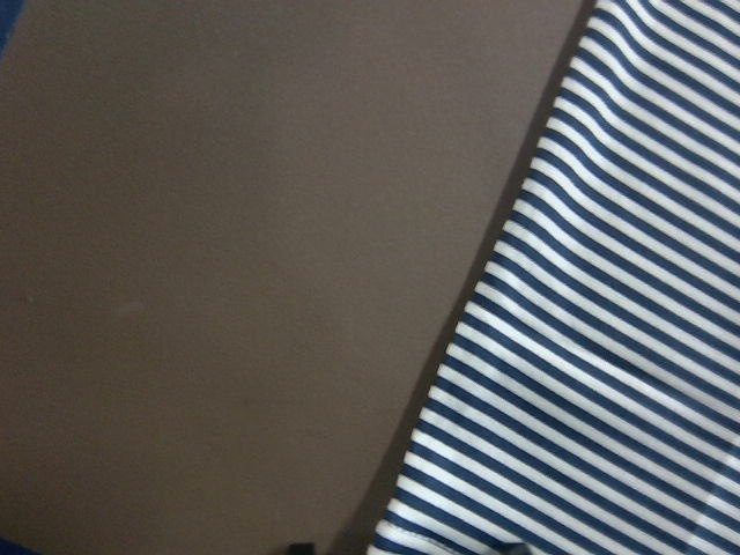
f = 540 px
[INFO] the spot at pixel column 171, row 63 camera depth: 158 millimetres
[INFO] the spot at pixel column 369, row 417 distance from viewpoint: 155 millimetres
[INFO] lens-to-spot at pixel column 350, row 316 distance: 156 millimetres
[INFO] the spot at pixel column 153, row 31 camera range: 159 millimetres
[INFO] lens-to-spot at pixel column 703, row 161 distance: 159 millimetres
